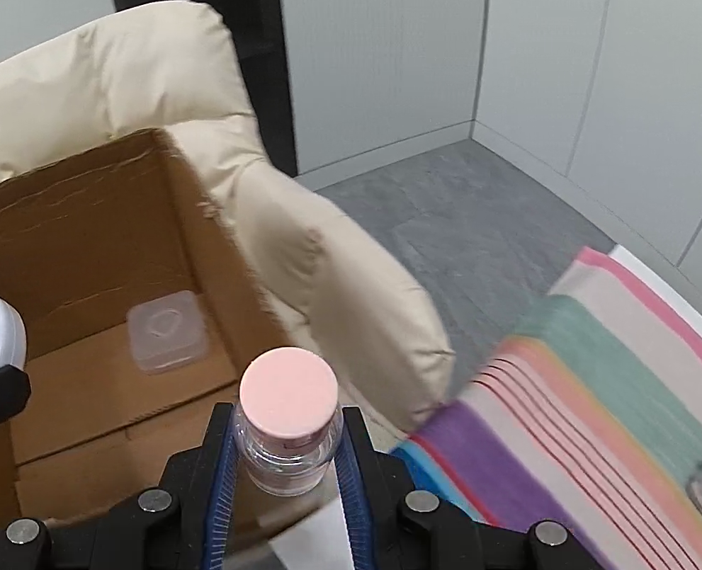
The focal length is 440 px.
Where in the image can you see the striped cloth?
(669, 399)

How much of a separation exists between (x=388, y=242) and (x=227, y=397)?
83.4 cm

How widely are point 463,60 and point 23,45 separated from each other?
127.7 cm

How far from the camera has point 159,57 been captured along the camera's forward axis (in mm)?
431

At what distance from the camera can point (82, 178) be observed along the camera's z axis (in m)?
0.320

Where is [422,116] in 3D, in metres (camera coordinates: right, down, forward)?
(0.251, -0.558, 1.370)

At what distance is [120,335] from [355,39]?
981 mm

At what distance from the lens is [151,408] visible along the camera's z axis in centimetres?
37.6

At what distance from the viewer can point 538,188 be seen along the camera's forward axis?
1.368 metres

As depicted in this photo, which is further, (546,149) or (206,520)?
(546,149)

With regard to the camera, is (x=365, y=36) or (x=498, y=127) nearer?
(x=365, y=36)

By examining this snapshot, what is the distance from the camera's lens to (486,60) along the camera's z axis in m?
1.327

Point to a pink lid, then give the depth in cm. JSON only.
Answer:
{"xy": [290, 420], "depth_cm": 8.2}

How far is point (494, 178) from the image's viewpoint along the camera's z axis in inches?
54.81

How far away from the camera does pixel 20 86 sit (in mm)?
369

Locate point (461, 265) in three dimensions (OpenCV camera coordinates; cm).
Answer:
(29.0, -5.1, 111.7)

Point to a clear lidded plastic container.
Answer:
[166,335]

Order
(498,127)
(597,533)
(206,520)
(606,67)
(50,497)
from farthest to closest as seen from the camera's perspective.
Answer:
(498,127) → (606,67) → (50,497) → (597,533) → (206,520)

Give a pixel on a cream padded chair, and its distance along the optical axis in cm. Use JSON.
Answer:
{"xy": [53, 94], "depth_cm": 39.6}

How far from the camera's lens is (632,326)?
41.6 cm

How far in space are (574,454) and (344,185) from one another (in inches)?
44.59
